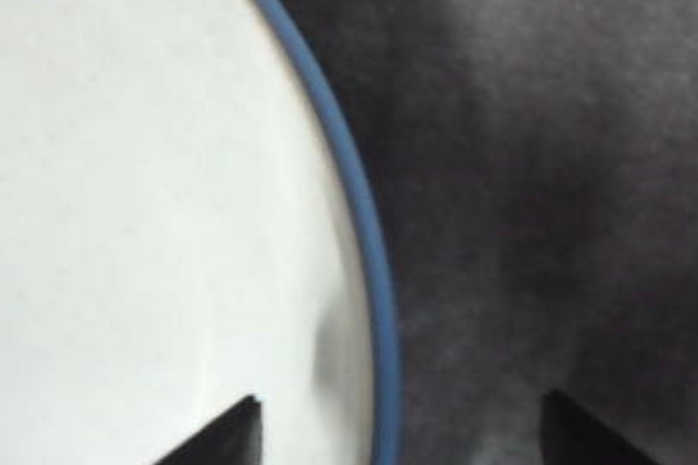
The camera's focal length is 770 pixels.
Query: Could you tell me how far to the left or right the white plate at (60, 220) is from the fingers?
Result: Left 2.6 inches.
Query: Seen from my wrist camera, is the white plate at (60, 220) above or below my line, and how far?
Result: Up 0.8 inches.
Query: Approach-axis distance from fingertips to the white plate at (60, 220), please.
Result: 1.5 inches.
